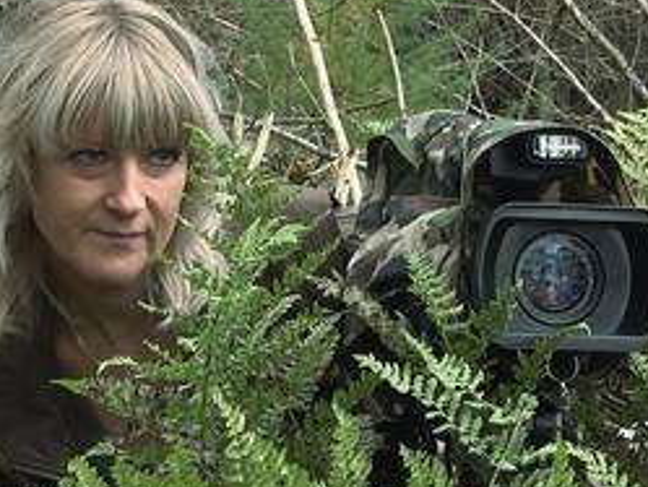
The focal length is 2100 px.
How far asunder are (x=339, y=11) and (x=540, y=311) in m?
4.18

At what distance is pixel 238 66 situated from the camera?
5.77 m

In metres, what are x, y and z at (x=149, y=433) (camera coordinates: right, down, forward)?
(-0.14, 0.15, 1.69)

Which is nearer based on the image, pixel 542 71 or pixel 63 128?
pixel 63 128

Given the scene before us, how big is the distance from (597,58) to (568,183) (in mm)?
5866

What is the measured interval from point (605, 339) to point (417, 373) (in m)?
0.19

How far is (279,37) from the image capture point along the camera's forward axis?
19.9 ft

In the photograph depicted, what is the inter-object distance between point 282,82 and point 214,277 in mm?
4395

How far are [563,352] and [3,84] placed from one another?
38.1 inches

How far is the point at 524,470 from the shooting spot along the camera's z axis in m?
1.73

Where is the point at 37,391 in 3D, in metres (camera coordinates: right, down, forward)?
(-0.32, 0.17, 2.40)

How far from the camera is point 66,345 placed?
250 cm

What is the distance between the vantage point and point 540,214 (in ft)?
6.07

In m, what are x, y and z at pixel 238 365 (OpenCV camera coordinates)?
(-0.07, 0.09, 1.63)

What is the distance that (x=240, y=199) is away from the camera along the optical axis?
5.81ft

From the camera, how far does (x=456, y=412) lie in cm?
167

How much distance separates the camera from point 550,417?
5.93ft

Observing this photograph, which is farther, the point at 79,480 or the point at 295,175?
the point at 295,175

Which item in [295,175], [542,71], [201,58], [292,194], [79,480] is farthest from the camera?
[542,71]

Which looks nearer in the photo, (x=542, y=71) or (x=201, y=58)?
(x=201, y=58)

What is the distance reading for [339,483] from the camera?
1.47 m

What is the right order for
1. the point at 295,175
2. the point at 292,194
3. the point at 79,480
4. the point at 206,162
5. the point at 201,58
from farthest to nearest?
1. the point at 295,175
2. the point at 201,58
3. the point at 206,162
4. the point at 292,194
5. the point at 79,480

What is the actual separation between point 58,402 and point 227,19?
4.44m
